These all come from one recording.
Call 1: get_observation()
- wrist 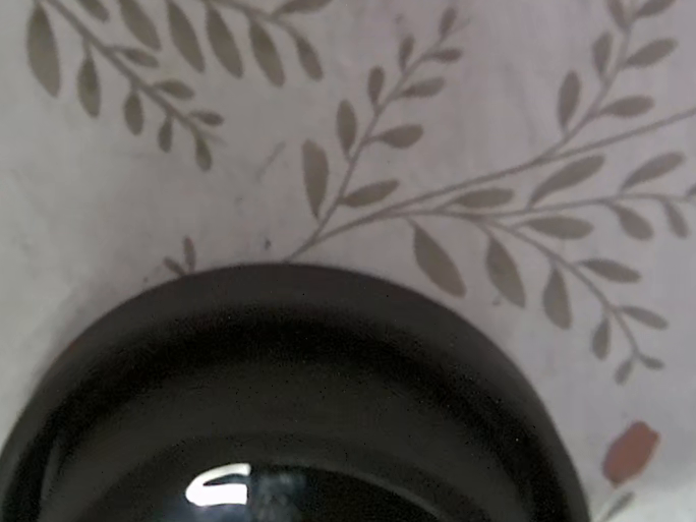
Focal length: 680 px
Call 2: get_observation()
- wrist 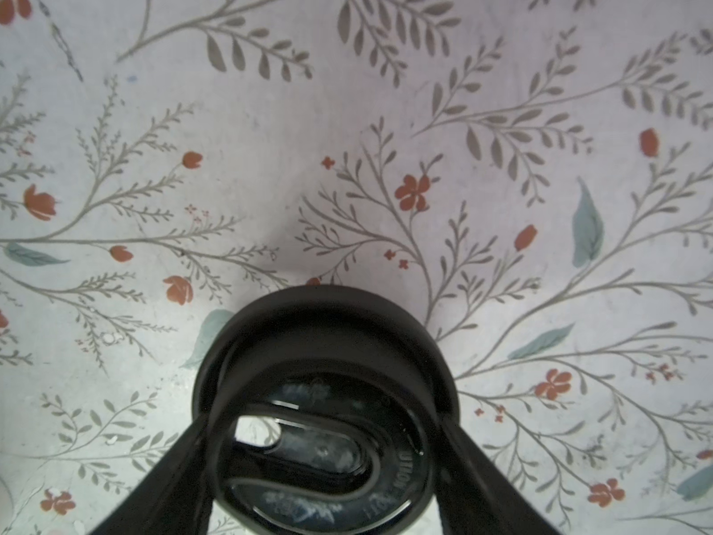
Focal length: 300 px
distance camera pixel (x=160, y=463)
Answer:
6.4 centimeters.
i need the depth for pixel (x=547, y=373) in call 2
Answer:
14.6 centimeters.
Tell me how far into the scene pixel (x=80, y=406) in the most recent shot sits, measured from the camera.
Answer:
12.2 centimeters.
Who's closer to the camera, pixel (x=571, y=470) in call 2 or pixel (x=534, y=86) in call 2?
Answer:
Pixel (x=534, y=86) in call 2.
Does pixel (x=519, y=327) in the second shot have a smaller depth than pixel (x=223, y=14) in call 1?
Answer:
No.
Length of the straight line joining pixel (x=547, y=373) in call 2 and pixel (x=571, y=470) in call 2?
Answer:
6.0 centimeters.
